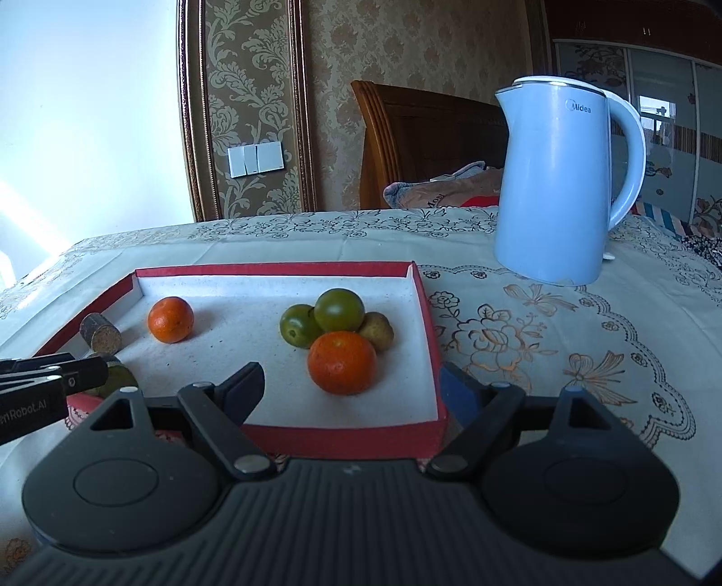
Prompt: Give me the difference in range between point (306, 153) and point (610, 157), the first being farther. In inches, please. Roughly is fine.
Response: About 30in.

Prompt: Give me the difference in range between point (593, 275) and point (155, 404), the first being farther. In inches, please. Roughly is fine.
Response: About 10in.

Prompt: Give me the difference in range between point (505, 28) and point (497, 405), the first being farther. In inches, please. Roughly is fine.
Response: About 61in.

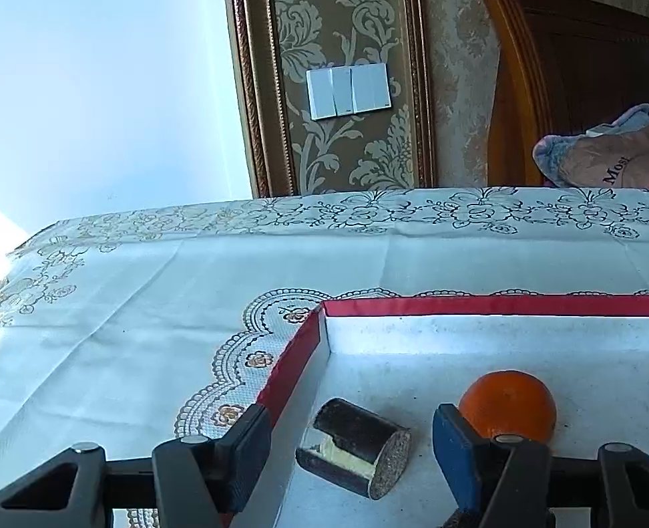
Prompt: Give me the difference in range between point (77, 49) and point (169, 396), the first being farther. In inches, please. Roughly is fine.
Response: About 16in.

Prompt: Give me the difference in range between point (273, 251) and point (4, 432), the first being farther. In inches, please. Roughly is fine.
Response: About 8in.

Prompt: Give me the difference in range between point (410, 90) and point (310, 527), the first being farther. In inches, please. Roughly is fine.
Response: About 31in.

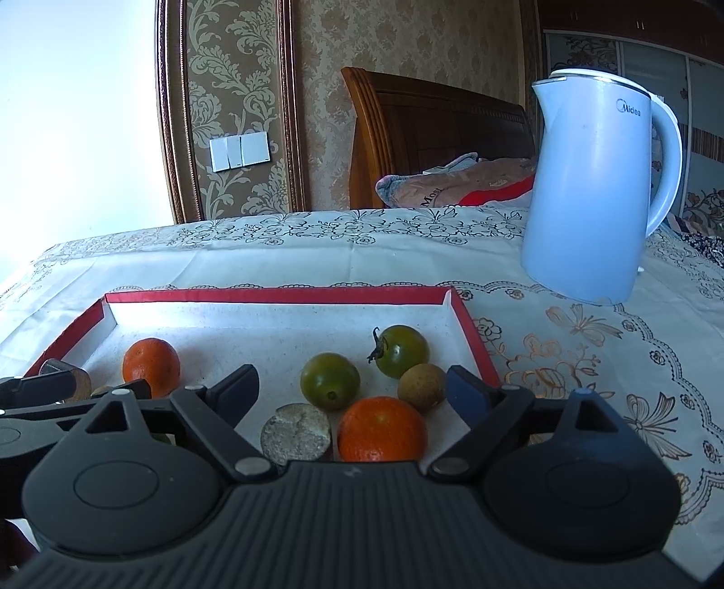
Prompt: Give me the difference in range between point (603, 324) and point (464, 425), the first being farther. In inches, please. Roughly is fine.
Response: About 3in.

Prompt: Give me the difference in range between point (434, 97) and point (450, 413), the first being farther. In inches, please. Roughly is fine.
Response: About 43in.

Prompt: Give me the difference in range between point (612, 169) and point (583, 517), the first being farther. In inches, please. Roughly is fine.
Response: About 8in.

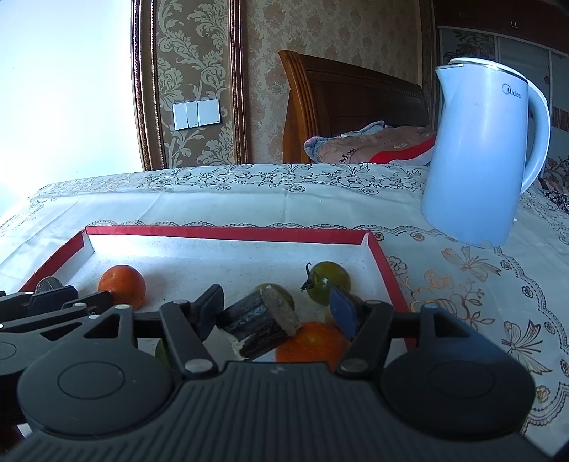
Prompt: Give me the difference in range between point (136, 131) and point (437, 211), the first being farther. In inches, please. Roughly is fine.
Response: About 16in.

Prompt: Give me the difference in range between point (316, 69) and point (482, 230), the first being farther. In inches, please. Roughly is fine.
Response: About 32in.

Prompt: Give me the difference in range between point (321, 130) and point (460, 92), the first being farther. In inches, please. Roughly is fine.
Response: About 35in.

